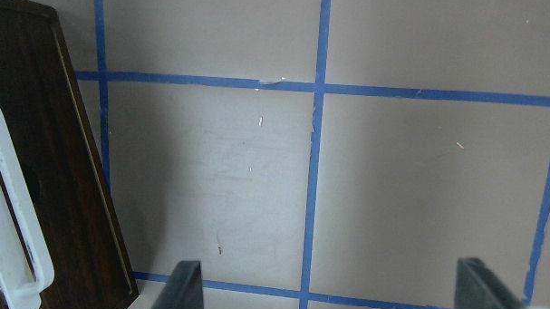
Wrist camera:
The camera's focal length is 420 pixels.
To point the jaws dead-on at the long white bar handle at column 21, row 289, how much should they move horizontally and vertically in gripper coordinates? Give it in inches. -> Left 9.3 in, then down 3.7 in.
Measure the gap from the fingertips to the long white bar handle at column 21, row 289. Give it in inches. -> 11.7 in.
